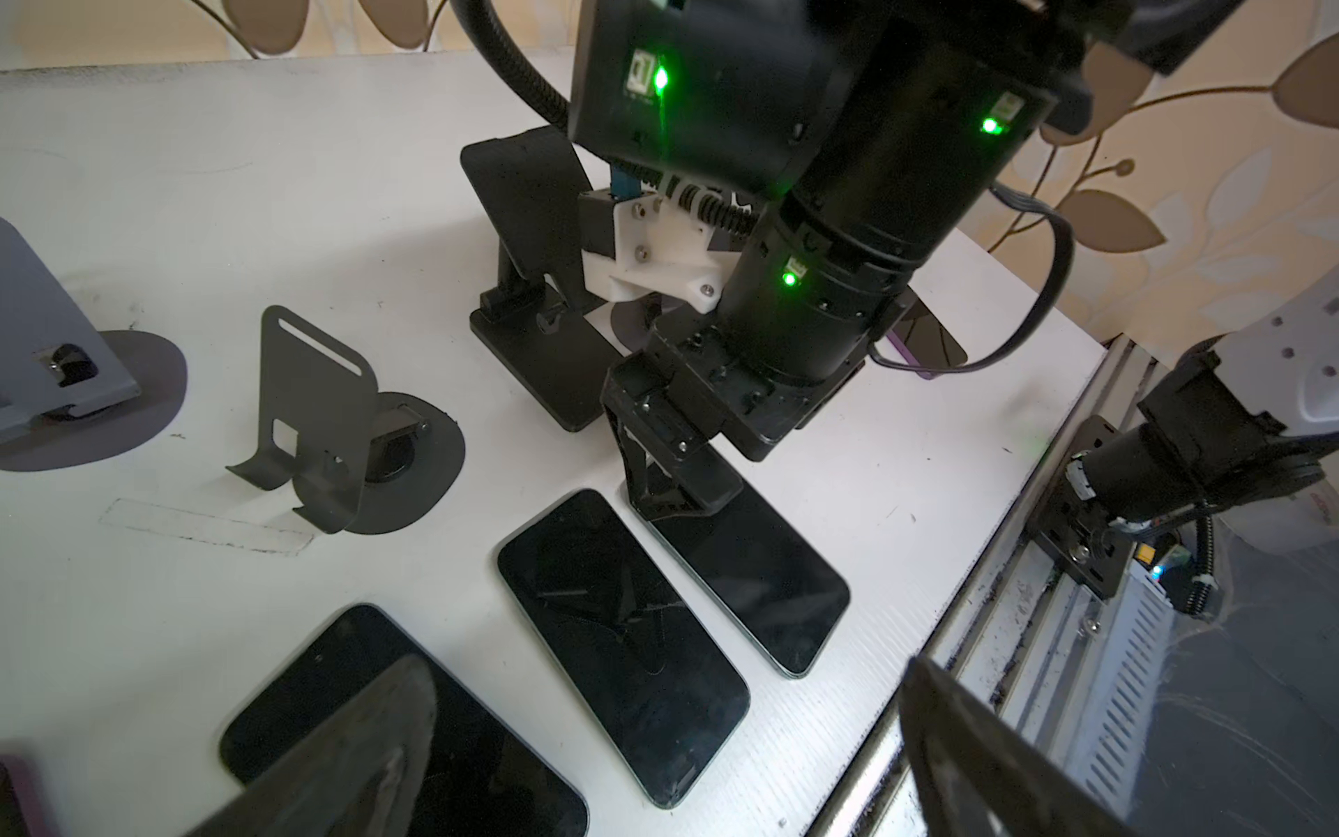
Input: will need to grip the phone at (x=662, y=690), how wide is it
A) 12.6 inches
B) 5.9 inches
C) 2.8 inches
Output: C
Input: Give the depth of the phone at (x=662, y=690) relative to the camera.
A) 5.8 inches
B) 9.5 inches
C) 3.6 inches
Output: B
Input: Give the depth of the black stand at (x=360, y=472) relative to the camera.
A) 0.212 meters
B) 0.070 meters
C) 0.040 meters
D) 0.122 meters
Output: A
